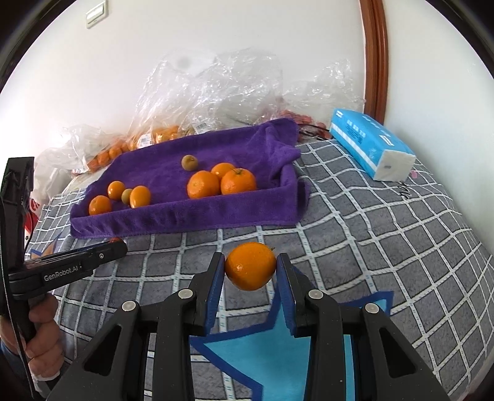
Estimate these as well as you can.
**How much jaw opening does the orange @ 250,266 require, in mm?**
approximately 32 mm

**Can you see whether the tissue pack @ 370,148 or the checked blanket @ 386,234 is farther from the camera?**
the tissue pack

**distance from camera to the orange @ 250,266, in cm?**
approximately 10.9 cm

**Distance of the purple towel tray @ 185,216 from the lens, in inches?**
approximately 7.7 in

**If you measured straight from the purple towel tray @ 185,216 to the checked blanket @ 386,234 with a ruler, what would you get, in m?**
approximately 0.218 m

